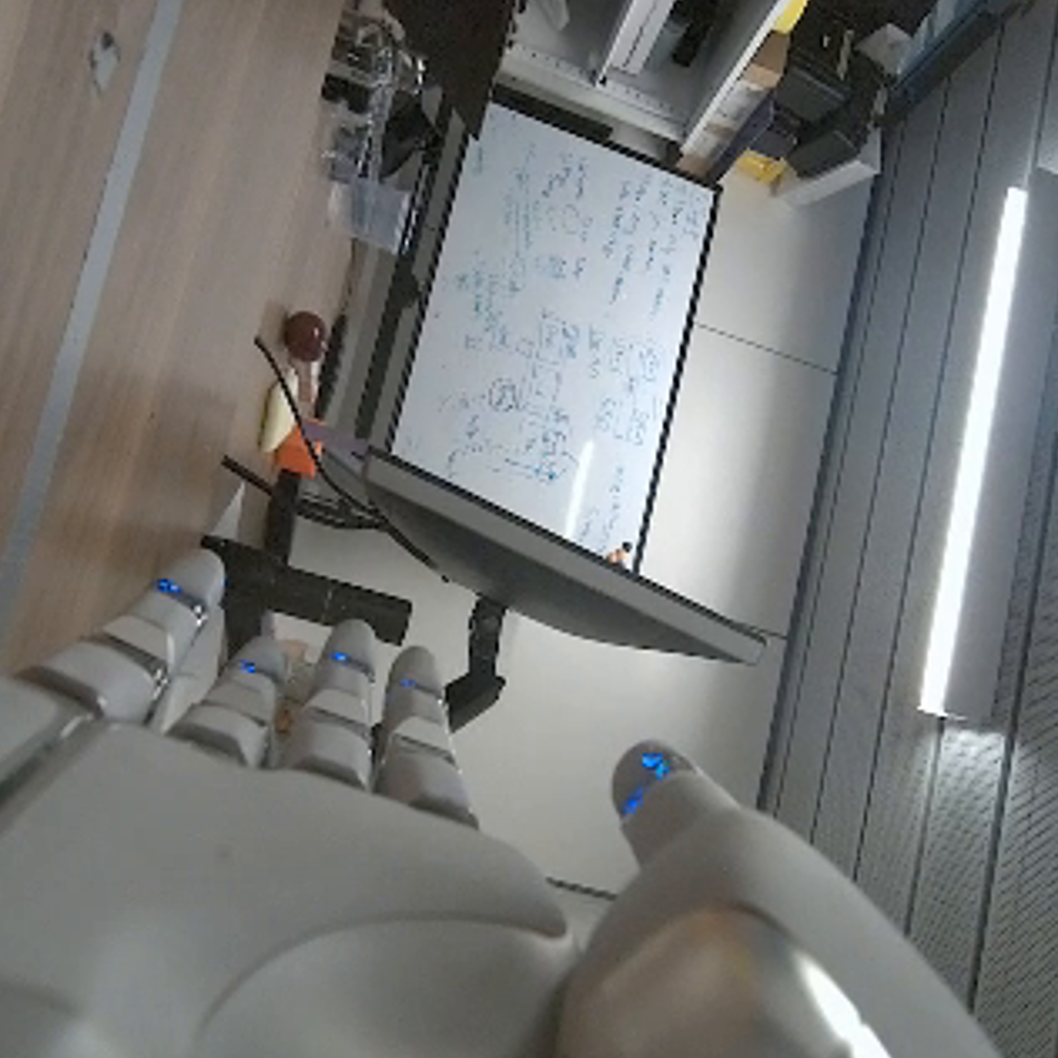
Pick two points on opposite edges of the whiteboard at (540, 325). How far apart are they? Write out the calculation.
Actual span ≈ 68.5 cm
Endpoints: (431, 297), (677, 361)
Span in the image = sqrt((677 - 431)^2 + (361 - 297)^2) = 254 px
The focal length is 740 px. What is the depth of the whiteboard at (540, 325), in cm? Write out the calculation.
Distance = focal length * actual span / span in the image = 740 * 68.5 / 254 = 199.6 cm
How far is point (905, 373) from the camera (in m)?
2.039
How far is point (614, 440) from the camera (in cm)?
201.5
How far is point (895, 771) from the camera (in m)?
1.814
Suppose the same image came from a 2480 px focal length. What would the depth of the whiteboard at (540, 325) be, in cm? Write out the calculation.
Distance = focal length * actual span / span in the image = 2480 * 68.5 / 254 = 668.8 cm
